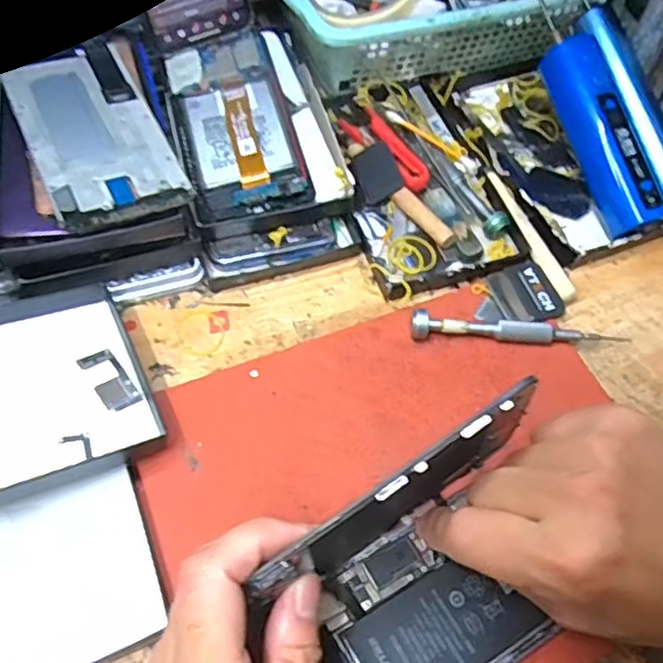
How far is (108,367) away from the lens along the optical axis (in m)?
0.343

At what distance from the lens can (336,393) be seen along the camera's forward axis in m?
0.356

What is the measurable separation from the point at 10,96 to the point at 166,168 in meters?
0.100

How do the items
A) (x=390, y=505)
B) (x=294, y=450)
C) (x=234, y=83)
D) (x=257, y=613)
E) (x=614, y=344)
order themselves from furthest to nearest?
1. (x=234, y=83)
2. (x=614, y=344)
3. (x=294, y=450)
4. (x=390, y=505)
5. (x=257, y=613)

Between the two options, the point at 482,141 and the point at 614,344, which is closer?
the point at 614,344

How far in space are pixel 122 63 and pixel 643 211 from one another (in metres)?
0.334

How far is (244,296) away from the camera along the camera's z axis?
392mm

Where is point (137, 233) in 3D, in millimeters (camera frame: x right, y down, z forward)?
(-104, -52, 349)

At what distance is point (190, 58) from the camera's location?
447mm

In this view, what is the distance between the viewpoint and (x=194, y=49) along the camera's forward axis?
45.0 cm

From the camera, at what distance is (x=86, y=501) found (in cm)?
31.1

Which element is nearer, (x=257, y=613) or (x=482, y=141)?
(x=257, y=613)

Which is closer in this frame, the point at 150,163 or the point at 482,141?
the point at 150,163

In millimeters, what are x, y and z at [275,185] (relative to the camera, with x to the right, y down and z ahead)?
(-34, -88, 391)

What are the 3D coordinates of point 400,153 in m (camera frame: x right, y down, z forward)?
(0.046, -0.118, 0.431)

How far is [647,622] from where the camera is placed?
0.234m

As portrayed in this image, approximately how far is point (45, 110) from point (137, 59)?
0.252 ft

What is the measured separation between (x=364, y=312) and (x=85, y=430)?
0.169m

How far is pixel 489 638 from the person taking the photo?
28.9cm

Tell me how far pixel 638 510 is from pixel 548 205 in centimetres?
24.5

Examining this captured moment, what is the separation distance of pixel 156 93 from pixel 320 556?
297 mm

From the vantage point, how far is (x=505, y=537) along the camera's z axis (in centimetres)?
25.0

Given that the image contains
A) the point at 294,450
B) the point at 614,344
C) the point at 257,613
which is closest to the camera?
the point at 257,613
